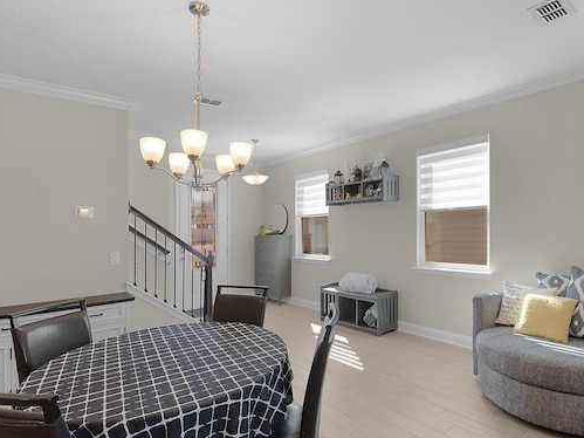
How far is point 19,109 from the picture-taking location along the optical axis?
3.47 metres

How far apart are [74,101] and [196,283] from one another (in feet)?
12.1

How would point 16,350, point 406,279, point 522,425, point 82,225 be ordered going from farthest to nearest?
1. point 406,279
2. point 82,225
3. point 522,425
4. point 16,350

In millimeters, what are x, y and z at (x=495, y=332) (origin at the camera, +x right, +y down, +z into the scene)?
(1699, 942, 2969)

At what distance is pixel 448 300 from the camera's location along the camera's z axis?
4196 mm

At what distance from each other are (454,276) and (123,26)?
3897 mm

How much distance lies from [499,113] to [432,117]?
755 millimetres

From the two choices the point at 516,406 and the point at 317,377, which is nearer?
the point at 317,377

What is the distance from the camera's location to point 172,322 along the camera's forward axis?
4071mm

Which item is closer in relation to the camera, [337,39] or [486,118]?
[337,39]

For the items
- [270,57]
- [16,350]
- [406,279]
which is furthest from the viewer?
[406,279]

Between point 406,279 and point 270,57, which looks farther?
point 406,279

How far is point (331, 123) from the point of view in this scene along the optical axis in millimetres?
4737

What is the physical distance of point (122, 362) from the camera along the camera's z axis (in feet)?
6.00

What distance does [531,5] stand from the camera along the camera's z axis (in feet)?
7.29

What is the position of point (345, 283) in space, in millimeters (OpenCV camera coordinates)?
(750, 901, 5061)

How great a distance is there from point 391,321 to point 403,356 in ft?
2.97

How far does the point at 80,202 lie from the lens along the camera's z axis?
12.2ft

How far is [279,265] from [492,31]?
490cm

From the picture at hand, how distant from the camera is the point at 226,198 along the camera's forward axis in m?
7.00

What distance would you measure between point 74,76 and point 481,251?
4.35 m

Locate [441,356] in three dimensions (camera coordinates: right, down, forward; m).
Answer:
(1.58, 1.45, 3.78)

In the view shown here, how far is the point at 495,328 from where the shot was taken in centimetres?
308
